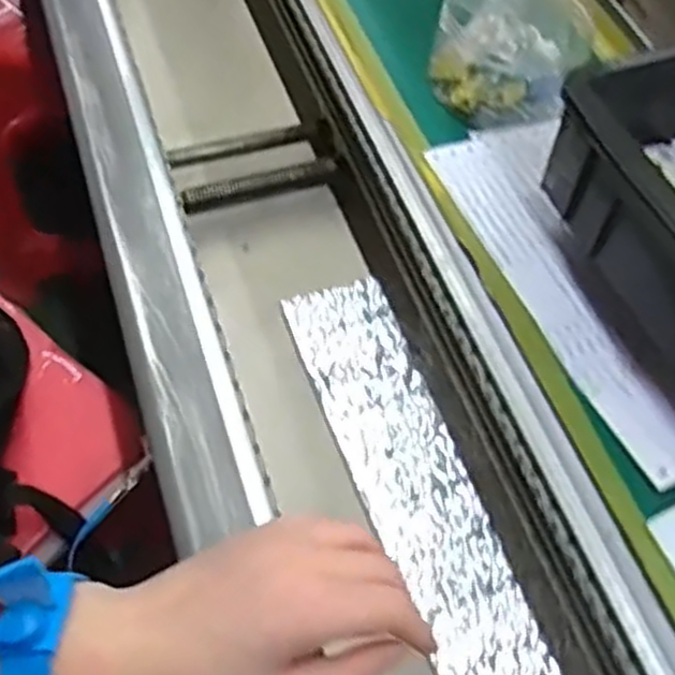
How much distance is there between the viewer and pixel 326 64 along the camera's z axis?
593 millimetres

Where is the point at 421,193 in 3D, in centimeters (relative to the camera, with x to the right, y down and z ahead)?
(5.0, -8.8, 51.2)

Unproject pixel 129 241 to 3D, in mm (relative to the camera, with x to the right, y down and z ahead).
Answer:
(-120, -55, 480)

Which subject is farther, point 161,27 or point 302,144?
point 161,27

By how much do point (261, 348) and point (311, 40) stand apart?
230 mm

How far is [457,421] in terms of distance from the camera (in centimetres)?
55.0

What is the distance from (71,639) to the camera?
30.1cm

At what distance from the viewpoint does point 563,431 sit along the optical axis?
1.434ft

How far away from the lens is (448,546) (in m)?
0.51

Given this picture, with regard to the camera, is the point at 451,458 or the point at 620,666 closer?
the point at 620,666

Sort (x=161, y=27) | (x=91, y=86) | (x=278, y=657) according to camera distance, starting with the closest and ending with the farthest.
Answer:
(x=278, y=657), (x=91, y=86), (x=161, y=27)

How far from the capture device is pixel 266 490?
1.375ft

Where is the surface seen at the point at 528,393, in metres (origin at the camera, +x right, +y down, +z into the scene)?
(0.100, 0.029, 0.451)

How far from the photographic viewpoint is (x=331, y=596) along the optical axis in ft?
1.02

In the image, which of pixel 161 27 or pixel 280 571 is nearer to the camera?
pixel 280 571

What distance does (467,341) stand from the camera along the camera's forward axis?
0.48m

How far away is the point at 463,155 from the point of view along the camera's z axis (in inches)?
20.71

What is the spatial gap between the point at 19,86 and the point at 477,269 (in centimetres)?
80.1

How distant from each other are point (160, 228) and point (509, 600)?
0.29 m

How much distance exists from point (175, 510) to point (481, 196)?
0.26 meters

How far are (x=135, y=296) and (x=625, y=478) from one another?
270mm

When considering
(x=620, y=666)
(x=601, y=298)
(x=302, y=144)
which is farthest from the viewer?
(x=302, y=144)

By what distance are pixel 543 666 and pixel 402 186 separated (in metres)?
0.29
